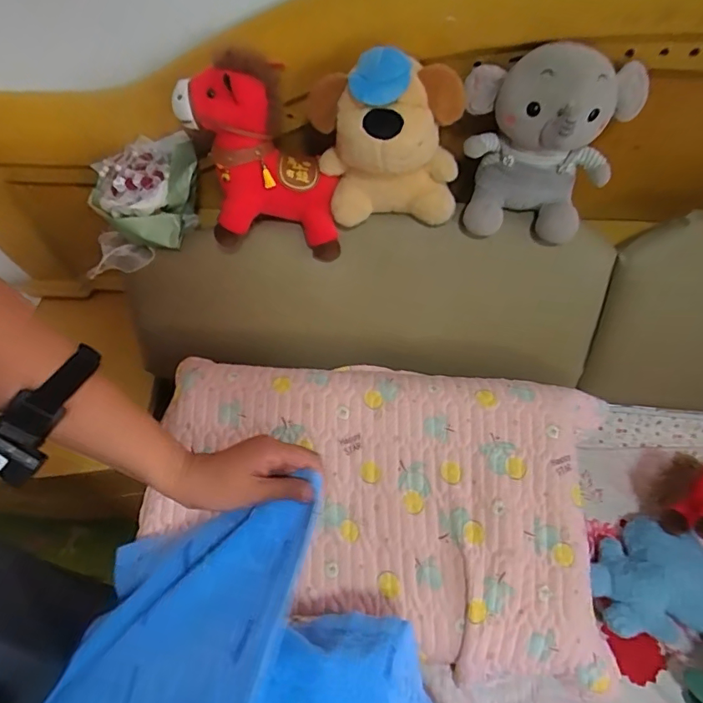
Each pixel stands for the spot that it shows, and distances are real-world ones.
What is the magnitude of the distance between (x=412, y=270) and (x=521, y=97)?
26.9cm

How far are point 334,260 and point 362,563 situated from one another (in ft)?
1.394

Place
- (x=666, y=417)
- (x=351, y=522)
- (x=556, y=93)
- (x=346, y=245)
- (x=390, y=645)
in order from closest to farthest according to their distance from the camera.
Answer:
1. (x=390, y=645)
2. (x=556, y=93)
3. (x=351, y=522)
4. (x=346, y=245)
5. (x=666, y=417)

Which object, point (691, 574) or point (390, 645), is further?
point (691, 574)

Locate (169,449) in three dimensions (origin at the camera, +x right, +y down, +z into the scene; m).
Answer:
(-0.158, 0.085, 0.436)

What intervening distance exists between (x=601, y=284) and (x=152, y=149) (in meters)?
0.701

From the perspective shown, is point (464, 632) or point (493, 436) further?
point (493, 436)

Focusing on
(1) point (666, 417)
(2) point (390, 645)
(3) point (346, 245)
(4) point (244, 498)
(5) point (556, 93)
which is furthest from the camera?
(1) point (666, 417)

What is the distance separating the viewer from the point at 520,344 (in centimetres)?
79.4

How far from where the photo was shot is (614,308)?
2.523 feet

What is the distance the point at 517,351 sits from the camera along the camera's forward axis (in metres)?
0.797

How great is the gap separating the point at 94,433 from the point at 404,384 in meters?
0.433

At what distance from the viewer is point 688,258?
70.9 cm

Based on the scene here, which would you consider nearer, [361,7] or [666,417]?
[361,7]

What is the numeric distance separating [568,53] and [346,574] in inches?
26.89

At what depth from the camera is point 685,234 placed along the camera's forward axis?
0.723 m

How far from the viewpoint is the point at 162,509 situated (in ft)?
2.194

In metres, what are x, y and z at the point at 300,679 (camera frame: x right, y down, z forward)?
(-0.047, 0.302, 0.462)

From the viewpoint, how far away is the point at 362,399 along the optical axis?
721 mm

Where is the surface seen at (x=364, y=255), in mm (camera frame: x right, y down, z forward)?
(20, -146, 761)

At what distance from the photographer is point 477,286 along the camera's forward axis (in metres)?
0.760

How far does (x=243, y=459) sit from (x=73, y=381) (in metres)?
0.156

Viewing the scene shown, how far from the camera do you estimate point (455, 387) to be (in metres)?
0.729
